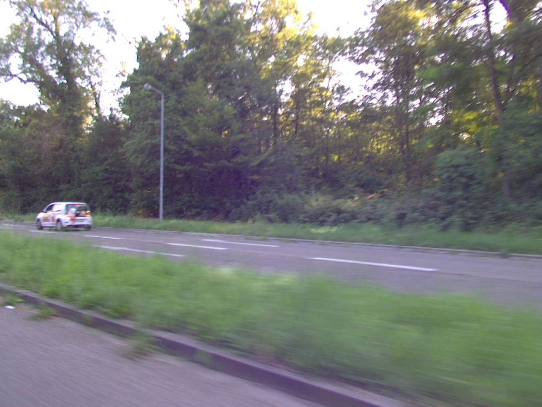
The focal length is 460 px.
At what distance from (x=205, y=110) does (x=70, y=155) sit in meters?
18.1

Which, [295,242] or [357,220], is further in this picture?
[357,220]

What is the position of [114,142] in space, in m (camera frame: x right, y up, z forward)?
(-12.38, 4.69, 36.46)

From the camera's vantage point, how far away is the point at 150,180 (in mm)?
31983

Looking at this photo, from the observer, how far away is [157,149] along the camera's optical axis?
2631 centimetres

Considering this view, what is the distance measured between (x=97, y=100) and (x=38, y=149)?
1125 centimetres

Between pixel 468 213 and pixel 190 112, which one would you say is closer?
pixel 468 213

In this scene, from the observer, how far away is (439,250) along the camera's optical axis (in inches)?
526

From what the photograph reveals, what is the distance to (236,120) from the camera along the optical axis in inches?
1021

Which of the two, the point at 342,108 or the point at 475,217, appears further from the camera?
the point at 342,108

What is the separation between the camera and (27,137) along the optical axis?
4006cm

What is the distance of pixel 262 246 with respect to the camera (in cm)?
1580

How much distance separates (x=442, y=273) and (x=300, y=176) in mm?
18284

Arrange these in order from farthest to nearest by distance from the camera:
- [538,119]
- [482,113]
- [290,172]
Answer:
1. [482,113]
2. [290,172]
3. [538,119]

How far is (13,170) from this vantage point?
42807mm

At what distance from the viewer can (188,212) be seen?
96.9 feet

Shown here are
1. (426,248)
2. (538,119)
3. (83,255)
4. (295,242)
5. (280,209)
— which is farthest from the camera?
(280,209)

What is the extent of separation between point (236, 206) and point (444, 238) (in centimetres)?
1605

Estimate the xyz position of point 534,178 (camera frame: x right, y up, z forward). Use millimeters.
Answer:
(10795, 1002, 18850)

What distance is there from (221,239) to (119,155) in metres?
18.2

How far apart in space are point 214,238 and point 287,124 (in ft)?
85.3

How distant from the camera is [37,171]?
40.0 m

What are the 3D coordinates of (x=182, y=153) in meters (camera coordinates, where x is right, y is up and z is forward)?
(-5.07, 2.79, 26.43)
